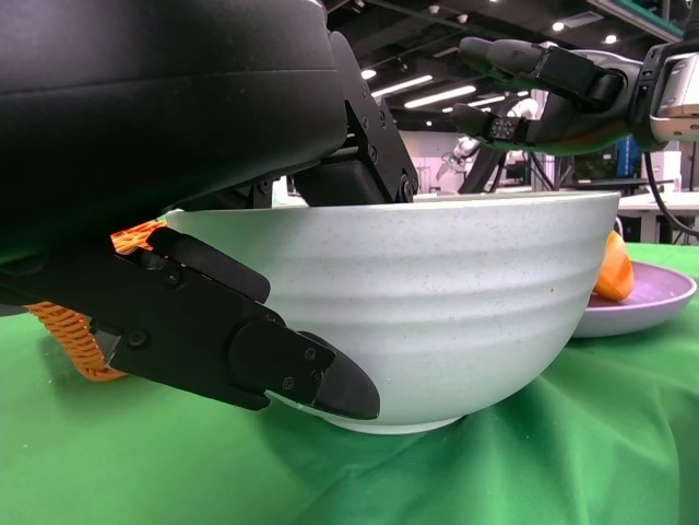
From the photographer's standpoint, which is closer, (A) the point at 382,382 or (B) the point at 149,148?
(B) the point at 149,148

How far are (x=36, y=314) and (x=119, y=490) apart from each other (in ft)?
0.433

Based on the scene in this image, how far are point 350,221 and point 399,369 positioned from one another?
0.056 m

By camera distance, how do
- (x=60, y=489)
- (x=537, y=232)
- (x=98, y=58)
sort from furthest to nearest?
1. (x=60, y=489)
2. (x=537, y=232)
3. (x=98, y=58)

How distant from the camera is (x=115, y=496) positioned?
0.163 meters

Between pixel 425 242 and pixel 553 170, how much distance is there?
281.9 cm

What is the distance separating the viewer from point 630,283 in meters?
0.338

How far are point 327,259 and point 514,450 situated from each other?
0.116m

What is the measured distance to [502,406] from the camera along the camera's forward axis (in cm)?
20.6

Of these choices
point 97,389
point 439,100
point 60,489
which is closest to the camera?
point 60,489

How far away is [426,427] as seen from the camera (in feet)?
0.565

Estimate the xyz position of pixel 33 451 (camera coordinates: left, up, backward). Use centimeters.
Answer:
(15.1, -8.7, -19.6)

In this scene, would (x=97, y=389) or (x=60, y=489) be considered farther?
(x=97, y=389)

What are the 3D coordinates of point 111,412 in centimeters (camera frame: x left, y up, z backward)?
(13.2, -8.0, -22.7)

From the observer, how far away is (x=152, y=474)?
0.175 metres

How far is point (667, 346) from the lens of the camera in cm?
26.3

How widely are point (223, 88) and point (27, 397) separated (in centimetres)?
27.0

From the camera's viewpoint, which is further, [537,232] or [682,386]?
[682,386]

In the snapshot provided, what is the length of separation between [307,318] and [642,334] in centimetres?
25.3

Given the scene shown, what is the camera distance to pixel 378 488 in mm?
158

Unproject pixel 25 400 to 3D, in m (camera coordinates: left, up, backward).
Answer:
(0.193, -0.080, -0.246)

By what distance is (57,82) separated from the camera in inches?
2.39

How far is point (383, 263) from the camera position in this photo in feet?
0.424
